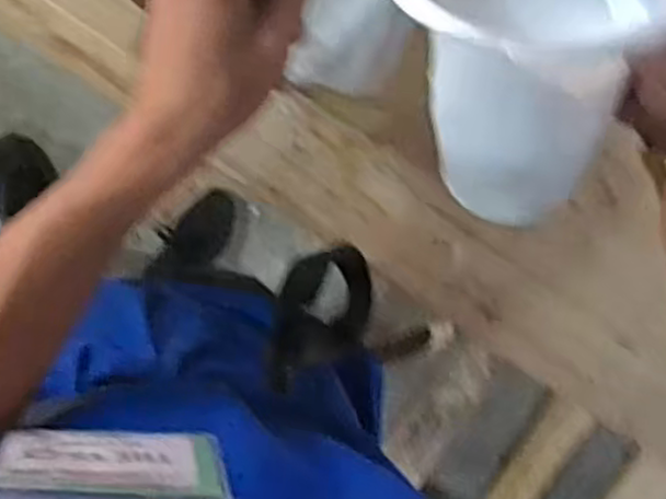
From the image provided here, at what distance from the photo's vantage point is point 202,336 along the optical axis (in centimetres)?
48.6

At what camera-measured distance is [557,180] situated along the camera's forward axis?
15.01 inches

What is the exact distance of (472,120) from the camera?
35.6 centimetres

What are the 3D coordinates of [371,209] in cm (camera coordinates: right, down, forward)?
(2.3, -2.7, 53.5)

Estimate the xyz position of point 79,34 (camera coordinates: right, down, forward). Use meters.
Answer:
(-0.156, -0.132, 0.457)

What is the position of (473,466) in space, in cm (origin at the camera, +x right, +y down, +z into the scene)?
(22.2, 35.9, 138.1)

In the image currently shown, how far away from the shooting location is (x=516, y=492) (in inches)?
55.72

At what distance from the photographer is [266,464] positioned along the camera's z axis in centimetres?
35.7

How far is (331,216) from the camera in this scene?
1.735 ft

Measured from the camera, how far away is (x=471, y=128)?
1.180 ft

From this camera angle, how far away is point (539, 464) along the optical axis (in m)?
1.433

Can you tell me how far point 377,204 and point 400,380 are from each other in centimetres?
82.4

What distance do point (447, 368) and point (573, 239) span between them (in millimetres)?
802

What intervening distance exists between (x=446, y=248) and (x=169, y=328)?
0.199 metres

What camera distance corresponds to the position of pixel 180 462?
1.104 feet

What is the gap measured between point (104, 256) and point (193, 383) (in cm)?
12.0
